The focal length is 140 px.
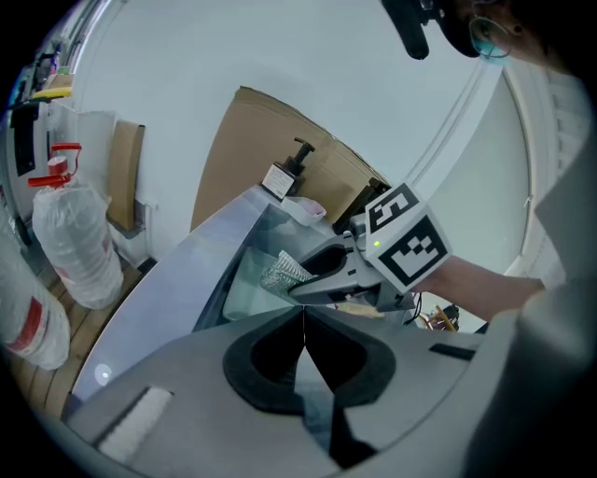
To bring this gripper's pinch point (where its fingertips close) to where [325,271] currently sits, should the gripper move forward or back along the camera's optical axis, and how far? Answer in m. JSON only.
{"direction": "forward", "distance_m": 0.115}

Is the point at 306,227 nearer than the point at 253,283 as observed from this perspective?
No

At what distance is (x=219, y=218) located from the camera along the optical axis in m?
0.158

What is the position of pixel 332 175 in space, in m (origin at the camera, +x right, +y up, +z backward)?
(0.092, 0.179, -0.379)

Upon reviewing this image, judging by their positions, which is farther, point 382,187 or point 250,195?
point 382,187

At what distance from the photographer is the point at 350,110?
302 millimetres

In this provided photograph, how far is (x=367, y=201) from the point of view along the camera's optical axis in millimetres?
314

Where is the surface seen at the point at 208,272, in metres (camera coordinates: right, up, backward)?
(-0.076, -0.028, -0.103)

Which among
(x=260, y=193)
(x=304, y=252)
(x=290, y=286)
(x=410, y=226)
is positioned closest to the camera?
(x=410, y=226)

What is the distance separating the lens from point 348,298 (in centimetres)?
15.3

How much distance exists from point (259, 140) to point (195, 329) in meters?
0.424

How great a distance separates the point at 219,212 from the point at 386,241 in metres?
0.188

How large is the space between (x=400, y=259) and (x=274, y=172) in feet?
0.930

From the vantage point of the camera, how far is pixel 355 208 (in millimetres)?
339

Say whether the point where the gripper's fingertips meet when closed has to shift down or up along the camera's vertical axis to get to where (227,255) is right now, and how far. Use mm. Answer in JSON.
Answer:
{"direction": "up", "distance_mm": 37}

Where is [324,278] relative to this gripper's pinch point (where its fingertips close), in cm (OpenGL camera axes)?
(2.1, 0.4, -5.7)

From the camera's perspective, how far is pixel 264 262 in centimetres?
31.4

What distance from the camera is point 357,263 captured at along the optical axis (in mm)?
151

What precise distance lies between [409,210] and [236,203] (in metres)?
0.218

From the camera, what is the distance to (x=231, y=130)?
1.048 feet

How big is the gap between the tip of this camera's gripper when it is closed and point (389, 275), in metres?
0.074

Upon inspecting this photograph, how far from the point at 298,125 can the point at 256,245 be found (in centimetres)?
33.2

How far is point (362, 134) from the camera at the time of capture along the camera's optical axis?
335mm

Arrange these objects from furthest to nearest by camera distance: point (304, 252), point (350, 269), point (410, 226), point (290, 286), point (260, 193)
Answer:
point (304, 252)
point (260, 193)
point (290, 286)
point (350, 269)
point (410, 226)

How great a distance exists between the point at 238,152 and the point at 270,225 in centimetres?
24.8

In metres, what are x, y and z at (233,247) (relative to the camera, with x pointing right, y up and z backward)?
(-0.070, -0.010, -0.139)
